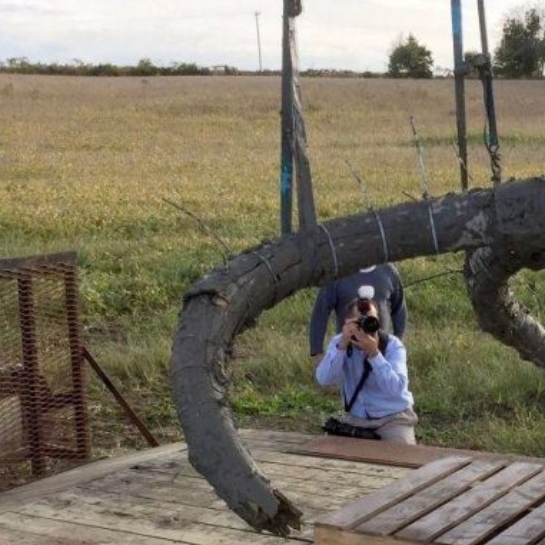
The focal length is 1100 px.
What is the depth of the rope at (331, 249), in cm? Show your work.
Endpoints: (322, 222), (334, 277)
Physical size ~ 19.9 cm
Apparent size = sqrt((334 - 322)**2 + (277 - 222)**2) = 56 px
Depth = focal length * physical size / apparent size = 1100 * 19.9 / 56 = 390.9 cm
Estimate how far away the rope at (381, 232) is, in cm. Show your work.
Endpoints: (375, 209), (386, 262)
Physical size ~ 19.4 cm
Apparent size = sqrt((386 - 375)**2 + (262 - 209)**2) = 54 px
Depth = focal length * physical size / apparent size = 1100 * 19.4 / 54 = 395.2 cm
